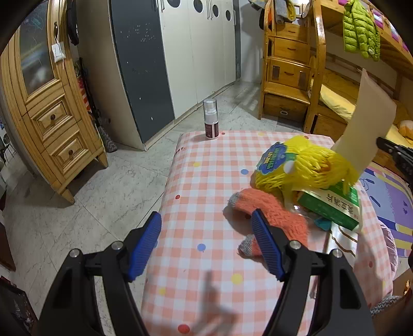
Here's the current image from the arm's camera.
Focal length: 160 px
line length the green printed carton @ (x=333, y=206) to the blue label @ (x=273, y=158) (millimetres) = 129
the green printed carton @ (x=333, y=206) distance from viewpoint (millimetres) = 187
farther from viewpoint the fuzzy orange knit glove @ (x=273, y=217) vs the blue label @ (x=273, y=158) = blue label
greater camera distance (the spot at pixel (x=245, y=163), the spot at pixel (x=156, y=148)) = spot at pixel (x=156, y=148)
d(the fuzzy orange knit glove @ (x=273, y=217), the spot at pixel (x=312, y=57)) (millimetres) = 2099
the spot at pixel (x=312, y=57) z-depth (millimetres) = 1166
